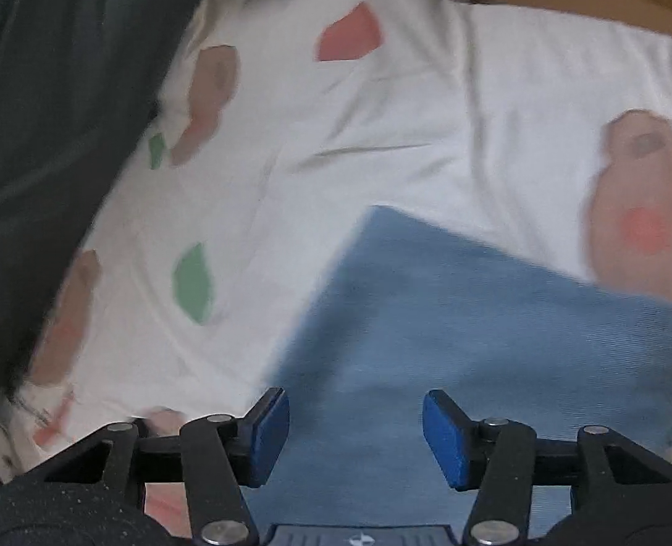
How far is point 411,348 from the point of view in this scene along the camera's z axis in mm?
264

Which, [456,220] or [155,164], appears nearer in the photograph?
[456,220]

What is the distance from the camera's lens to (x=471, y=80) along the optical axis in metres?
0.380

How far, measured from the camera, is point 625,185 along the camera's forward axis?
29.6 cm

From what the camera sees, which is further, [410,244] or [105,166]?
[105,166]

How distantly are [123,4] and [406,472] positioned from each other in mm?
566

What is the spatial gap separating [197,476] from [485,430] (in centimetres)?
5.8

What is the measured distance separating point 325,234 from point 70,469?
0.331 meters

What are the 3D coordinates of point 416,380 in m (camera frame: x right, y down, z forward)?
(0.047, 0.063, 0.261)

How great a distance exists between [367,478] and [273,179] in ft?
0.925

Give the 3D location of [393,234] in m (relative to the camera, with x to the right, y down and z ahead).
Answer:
(0.036, -0.024, 0.285)

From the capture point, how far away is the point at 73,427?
461mm

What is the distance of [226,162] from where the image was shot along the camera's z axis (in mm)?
467

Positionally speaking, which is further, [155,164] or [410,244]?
[155,164]

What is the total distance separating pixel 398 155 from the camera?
1.265 feet

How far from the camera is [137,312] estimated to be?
463 millimetres

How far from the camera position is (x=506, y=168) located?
0.342 m
